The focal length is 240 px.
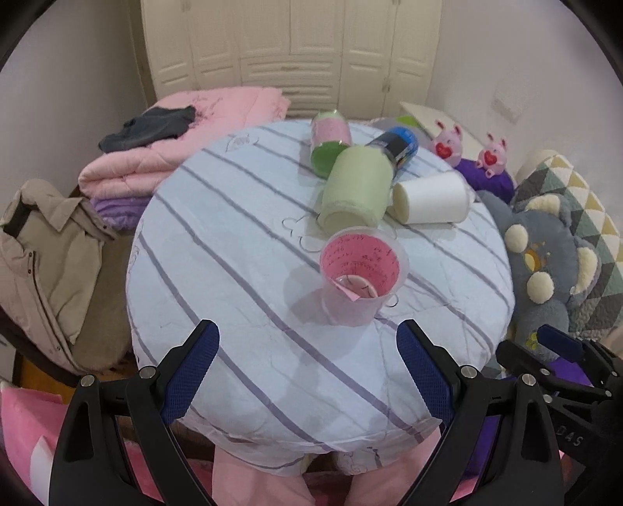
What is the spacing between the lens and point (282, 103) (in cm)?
121.7

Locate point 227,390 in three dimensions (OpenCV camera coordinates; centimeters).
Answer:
(-6.5, 11.1, 16.8)

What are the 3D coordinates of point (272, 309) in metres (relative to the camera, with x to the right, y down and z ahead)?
(-0.031, 0.049, 0.215)

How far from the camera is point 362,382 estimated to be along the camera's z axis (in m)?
0.175

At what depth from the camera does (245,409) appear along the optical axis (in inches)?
6.33

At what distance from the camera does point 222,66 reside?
1366mm

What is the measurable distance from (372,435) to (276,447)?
0.083 meters

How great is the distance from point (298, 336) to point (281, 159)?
0.286m

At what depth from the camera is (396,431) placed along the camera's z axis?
15.6 centimetres

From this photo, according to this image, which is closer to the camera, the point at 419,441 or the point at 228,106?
the point at 419,441

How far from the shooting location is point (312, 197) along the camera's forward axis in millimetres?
314

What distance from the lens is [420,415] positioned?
159 millimetres

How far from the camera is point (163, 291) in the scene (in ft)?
0.723

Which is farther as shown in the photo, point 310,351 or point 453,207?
point 453,207

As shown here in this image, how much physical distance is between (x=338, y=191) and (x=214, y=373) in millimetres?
206

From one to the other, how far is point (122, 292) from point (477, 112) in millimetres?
1961

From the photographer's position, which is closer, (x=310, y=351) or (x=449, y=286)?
(x=310, y=351)

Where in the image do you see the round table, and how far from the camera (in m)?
[233, 296], 0.222 m
